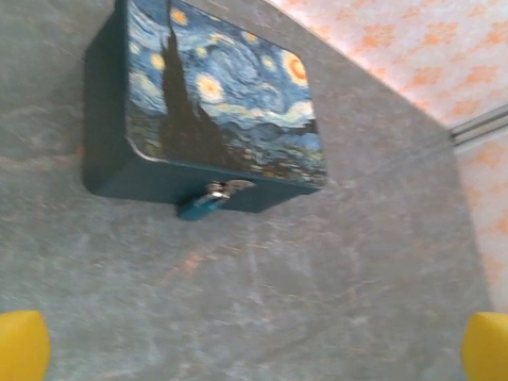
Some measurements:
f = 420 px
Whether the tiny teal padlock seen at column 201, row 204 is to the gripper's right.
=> no
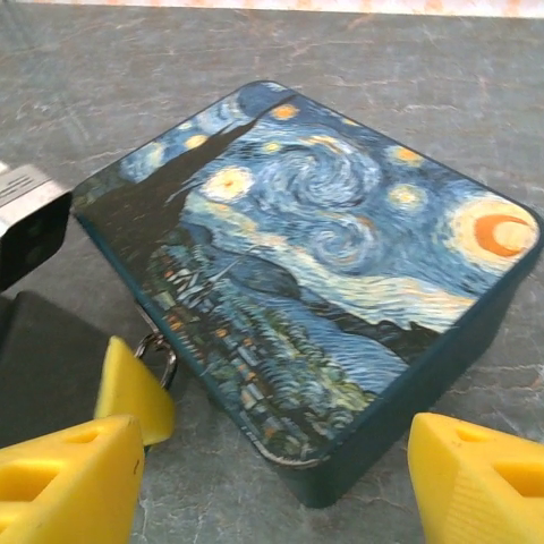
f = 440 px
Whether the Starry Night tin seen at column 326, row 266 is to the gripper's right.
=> yes
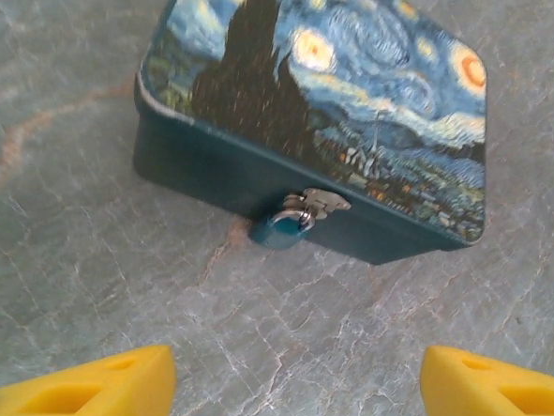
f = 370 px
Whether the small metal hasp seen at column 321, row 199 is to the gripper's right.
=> yes
